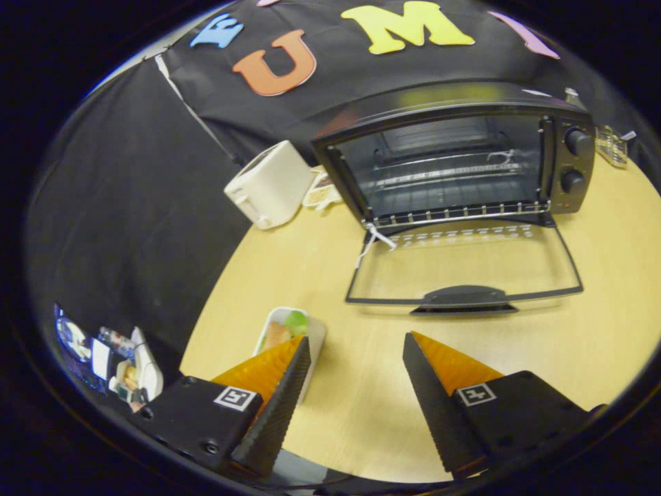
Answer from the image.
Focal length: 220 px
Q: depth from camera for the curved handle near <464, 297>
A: Around 7.7 in.
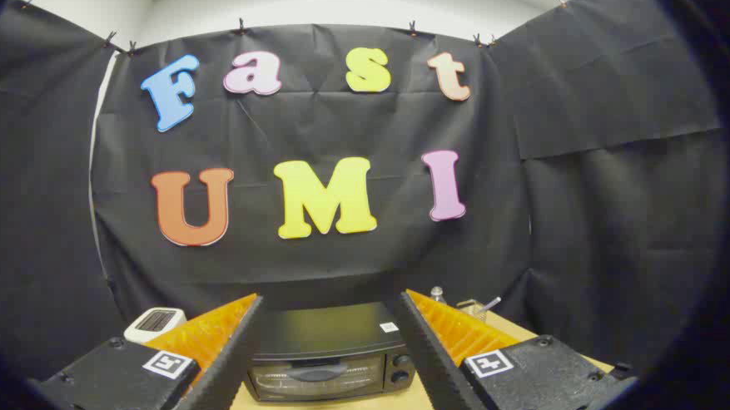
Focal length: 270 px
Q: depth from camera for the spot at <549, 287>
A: Around 37.1 in.
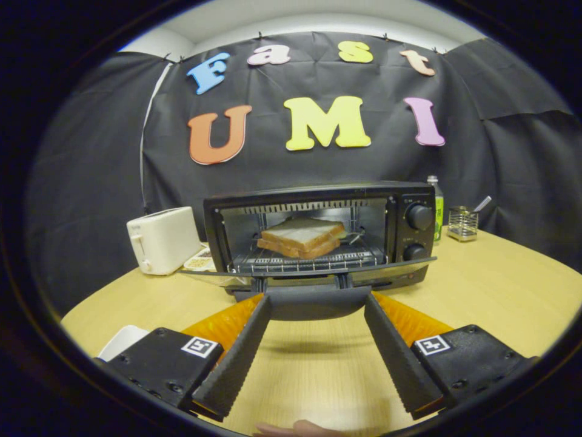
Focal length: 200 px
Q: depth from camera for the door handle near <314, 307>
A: Around 5.3 in.
